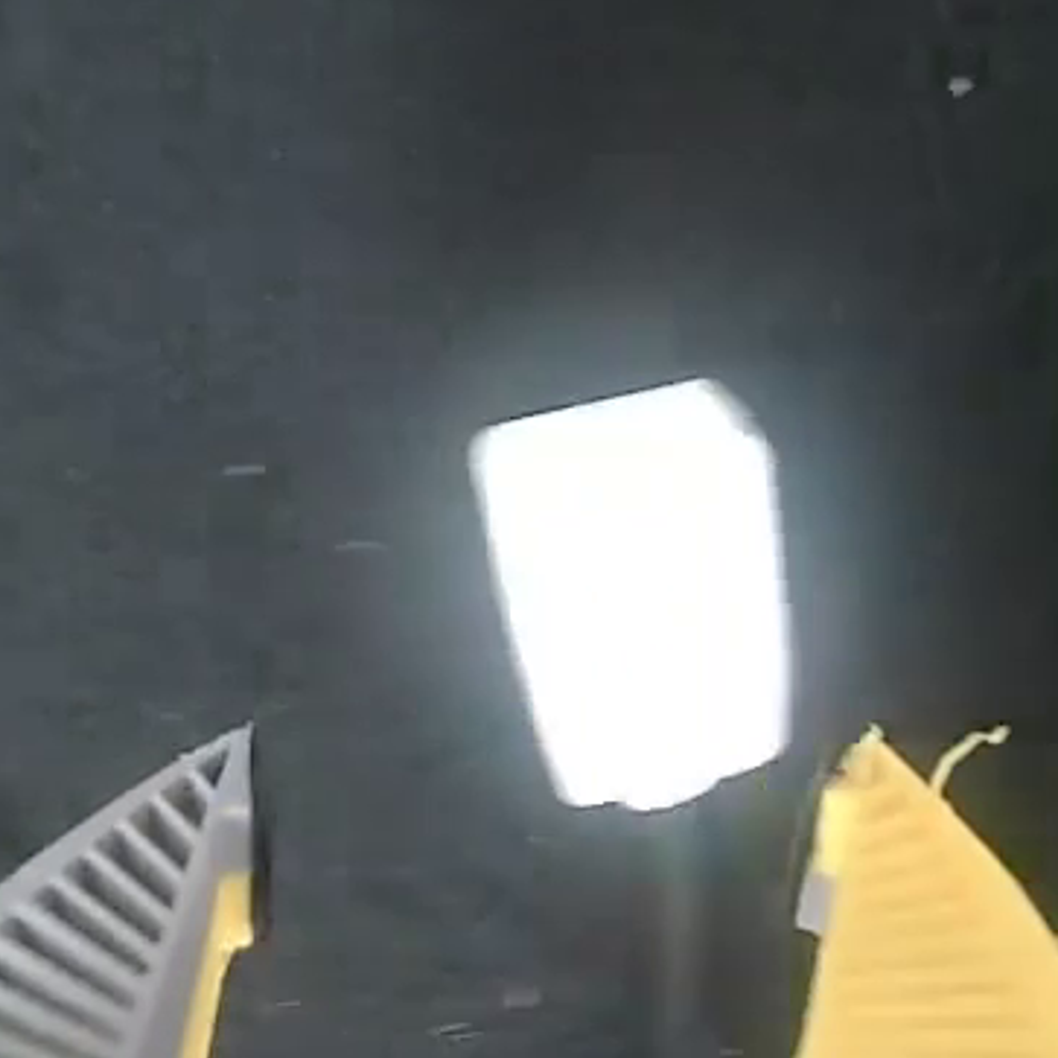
Operator: Estimate the distance between the camera and the black cloth seen at (94, 196). Use centimeters.
Robot: 14.5
Operator: Planning a pinch grasp on the white plug seen at (631, 590): how wide is it in centimeters?
Robot: 3.7
Operator: What distance separates the white plug seen at (631, 590) from the camera in centimeters?
Robot: 17.1
